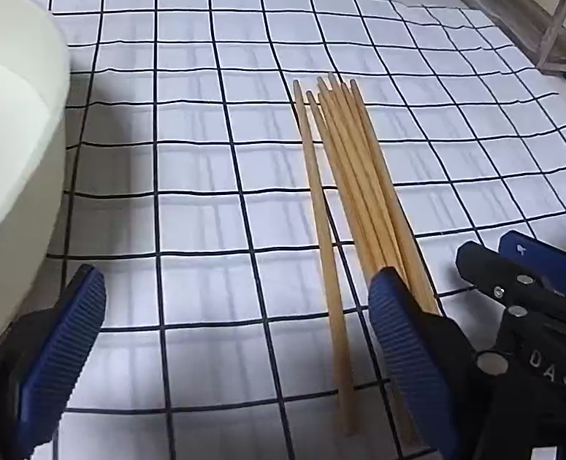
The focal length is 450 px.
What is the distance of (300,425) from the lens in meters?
0.18

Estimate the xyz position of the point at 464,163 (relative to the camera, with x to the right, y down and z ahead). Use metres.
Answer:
(0.132, -0.044, 0.302)

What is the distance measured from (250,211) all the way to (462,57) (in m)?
0.28

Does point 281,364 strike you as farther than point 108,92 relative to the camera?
No

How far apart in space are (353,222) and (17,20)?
0.23 metres

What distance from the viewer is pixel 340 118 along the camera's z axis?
300 mm

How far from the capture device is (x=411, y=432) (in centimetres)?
18.5

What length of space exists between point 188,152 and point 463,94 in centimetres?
24.1

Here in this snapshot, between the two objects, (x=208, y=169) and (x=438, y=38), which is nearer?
(x=208, y=169)

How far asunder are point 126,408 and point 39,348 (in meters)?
0.11

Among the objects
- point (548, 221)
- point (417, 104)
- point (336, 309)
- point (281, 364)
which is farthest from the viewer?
point (417, 104)

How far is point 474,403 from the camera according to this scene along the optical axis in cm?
7.4

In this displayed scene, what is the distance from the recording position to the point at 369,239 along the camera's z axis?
242 millimetres

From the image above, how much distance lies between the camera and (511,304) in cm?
15.5

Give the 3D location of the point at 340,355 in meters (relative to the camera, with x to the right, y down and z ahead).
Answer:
(0.028, 0.060, 0.204)

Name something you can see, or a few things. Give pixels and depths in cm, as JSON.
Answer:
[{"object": "bowl", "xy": [6, 75], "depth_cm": 23.7}]

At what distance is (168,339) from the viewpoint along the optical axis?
0.634ft

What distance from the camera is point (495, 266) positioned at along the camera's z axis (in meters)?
0.18
